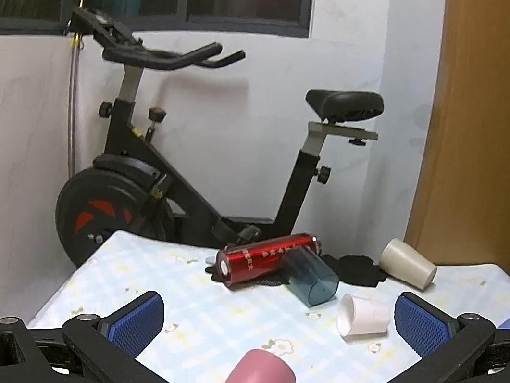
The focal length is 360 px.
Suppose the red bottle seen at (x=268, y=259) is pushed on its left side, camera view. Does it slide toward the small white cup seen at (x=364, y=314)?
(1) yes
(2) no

1

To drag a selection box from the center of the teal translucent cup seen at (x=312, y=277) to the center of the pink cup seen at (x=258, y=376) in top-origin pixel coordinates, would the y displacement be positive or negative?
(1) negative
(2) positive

2

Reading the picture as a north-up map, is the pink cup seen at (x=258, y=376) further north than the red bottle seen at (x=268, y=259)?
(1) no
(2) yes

1

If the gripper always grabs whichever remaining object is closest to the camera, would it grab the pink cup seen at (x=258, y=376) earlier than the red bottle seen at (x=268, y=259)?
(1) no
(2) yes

2

